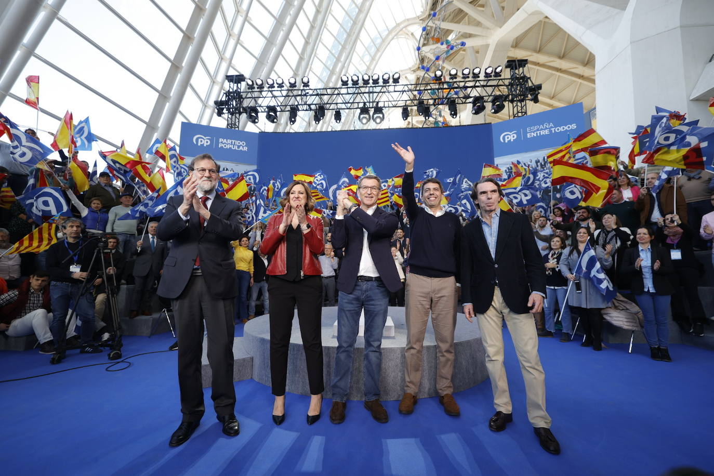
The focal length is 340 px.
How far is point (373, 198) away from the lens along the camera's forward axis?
2496 mm

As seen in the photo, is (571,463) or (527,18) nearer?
(571,463)

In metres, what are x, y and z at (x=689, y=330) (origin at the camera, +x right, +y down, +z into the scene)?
(4.33, 1.21, 4.38)

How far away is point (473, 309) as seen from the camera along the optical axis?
94.7 inches

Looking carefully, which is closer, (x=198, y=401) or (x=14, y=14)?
(x=198, y=401)

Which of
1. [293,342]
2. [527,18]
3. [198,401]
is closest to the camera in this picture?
[198,401]

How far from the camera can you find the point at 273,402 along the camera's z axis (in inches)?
108

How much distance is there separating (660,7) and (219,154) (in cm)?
1272

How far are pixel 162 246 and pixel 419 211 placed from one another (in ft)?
13.8

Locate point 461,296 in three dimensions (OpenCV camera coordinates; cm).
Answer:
(78, 44, 251)

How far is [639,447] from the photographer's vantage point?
2.05 meters

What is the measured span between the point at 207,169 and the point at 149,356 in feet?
9.91

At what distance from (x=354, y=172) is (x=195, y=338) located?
8.52 m

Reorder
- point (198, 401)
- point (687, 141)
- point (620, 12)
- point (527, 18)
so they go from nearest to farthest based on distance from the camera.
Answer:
point (198, 401) < point (687, 141) < point (620, 12) < point (527, 18)

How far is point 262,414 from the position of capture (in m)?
2.51

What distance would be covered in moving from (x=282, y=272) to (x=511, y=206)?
525cm

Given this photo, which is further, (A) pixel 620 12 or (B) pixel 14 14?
(A) pixel 620 12

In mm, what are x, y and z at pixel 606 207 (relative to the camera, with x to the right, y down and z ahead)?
(4189, -510, 5633)

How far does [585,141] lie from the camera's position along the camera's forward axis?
5.49 m

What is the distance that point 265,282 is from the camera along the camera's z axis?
652 centimetres

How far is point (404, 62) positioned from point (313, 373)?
30.9 m

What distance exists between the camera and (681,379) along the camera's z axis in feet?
10.6

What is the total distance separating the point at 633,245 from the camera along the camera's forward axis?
188 inches
